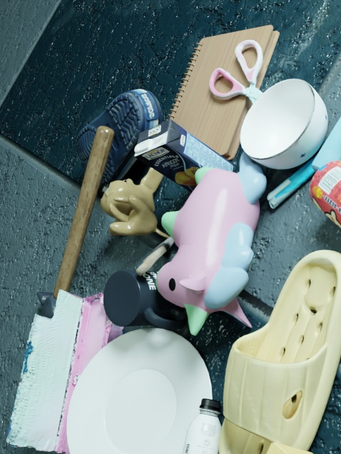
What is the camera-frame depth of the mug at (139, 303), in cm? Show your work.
Edges: (105, 312), (185, 313)
True span parallel to the image plane ≈ 10.3 cm
Span in pixels = √((185 - 105)² + (313 - 312)²) = 80 px
Focal length ≈ 650 px
Distance from the camera = focal length × true span / span in pixels = 650 × 10.3 / 80 = 83.7 cm
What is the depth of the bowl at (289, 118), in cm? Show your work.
Edges: (285, 79), (285, 169)
True span parallel to the image plane ≈ 11.2 cm
Span in pixels = 169 - 79 = 90 px
Distance from the camera = focal length × true span / span in pixels = 650 × 11.2 / 90 = 80.9 cm
